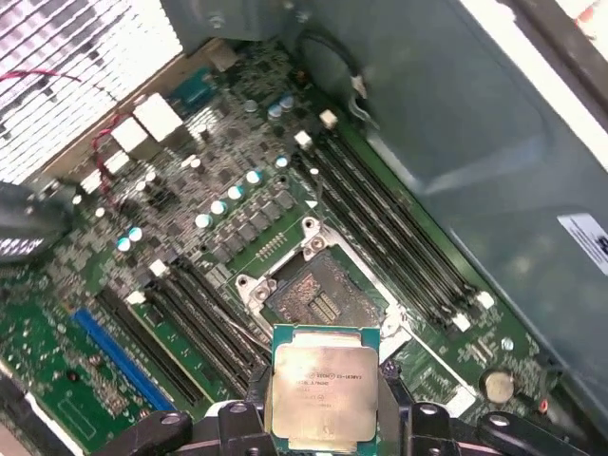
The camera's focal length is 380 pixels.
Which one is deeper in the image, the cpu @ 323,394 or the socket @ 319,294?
The socket.
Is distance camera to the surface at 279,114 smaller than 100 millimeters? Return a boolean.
False
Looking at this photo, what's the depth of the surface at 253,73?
243 millimeters.
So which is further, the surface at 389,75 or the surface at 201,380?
The surface at 201,380.
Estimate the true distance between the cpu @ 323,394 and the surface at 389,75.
144 millimeters.
